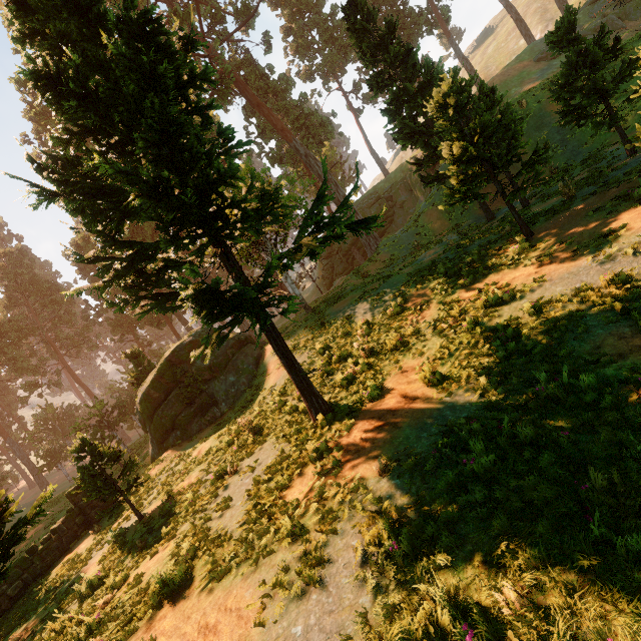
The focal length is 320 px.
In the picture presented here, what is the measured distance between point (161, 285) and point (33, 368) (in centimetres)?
4232

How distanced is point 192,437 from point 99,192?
13.7 m

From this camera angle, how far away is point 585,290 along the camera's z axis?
7871 millimetres

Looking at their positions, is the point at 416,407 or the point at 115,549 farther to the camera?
the point at 115,549

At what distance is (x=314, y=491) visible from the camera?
257 inches

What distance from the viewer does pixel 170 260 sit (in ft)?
31.8

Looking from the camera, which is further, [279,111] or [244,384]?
[279,111]

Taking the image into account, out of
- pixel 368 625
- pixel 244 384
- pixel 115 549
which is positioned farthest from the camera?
pixel 244 384

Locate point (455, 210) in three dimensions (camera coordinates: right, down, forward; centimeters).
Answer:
(1068, -869, 2541)

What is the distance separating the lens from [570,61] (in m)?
12.4

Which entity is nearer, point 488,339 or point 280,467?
point 280,467

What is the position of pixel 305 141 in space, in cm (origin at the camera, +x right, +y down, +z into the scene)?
(-162, -1991, 3569)

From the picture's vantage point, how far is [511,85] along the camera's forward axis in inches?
1293

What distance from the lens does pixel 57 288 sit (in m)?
42.3

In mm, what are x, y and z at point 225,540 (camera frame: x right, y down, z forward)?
(-1890, 4389, 6398)

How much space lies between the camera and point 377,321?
14344 mm

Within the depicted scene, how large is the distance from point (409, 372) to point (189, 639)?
741 cm

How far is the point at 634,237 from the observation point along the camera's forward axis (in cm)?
793

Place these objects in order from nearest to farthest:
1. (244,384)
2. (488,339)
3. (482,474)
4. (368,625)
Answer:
(368,625) < (482,474) < (488,339) < (244,384)

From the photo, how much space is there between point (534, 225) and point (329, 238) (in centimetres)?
867

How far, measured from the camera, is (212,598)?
5.16m

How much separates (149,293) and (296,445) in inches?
236

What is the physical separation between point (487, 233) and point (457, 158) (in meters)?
5.86
